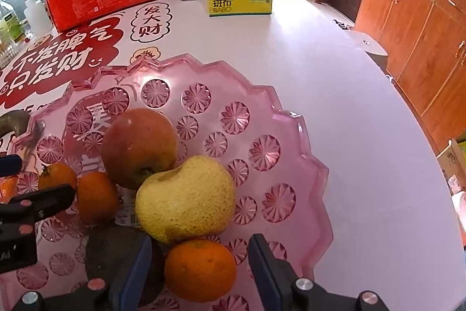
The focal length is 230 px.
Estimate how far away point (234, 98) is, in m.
0.194
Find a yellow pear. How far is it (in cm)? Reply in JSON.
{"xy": [184, 200], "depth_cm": 14.1}
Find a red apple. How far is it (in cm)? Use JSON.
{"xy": [139, 148], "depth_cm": 17.1}
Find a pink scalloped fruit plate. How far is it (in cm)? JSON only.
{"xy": [279, 178], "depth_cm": 16.4}
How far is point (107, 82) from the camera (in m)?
0.211
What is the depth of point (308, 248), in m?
0.122
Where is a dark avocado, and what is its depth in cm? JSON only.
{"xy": [107, 252], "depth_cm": 13.8}
